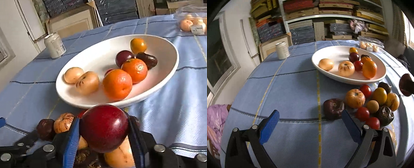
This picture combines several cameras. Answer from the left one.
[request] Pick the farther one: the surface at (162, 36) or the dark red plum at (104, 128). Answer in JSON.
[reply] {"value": "surface at (162, 36)"}
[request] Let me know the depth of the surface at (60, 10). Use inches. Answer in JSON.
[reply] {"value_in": 59.3}
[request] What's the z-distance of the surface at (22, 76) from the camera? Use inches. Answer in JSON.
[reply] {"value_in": 19.9}
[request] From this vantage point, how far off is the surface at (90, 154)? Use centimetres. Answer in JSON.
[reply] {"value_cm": 16.3}
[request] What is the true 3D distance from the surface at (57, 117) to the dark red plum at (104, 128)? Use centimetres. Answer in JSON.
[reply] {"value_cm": 19.2}
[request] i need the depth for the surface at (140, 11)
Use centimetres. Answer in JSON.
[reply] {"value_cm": 122.4}
